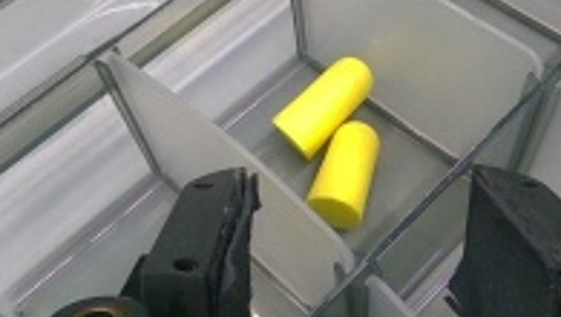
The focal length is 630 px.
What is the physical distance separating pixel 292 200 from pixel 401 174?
6.0 cm

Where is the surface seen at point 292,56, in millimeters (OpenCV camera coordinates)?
(3, -27, 169)

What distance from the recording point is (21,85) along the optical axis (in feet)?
0.574

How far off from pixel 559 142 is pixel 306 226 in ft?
0.168

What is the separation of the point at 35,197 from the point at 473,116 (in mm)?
103

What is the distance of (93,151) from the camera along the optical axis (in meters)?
0.157

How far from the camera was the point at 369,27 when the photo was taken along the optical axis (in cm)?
13.6

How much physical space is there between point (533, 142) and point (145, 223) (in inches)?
3.39

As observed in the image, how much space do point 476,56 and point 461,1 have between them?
0.065 metres

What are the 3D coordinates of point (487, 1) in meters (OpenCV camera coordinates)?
(0.057, -0.043, 0.173)

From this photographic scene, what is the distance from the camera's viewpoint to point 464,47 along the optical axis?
117 millimetres

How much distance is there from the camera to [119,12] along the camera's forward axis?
0.612 ft

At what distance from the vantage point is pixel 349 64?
0.143 m

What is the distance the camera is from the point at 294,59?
16.8 centimetres

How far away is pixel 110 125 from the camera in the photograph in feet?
0.526

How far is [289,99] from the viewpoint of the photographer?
0.160 meters

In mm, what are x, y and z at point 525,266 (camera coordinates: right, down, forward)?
(26, 12, 65)
